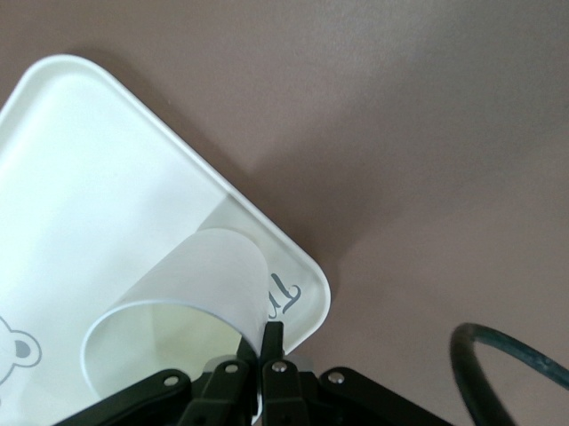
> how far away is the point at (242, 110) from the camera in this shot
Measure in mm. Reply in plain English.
The point at (242, 110) sits about 196 millimetres away.
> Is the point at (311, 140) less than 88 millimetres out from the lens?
nope
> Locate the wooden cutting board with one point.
This photo doesn't show any wooden cutting board.
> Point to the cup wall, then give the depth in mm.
(191, 280), 137 millimetres
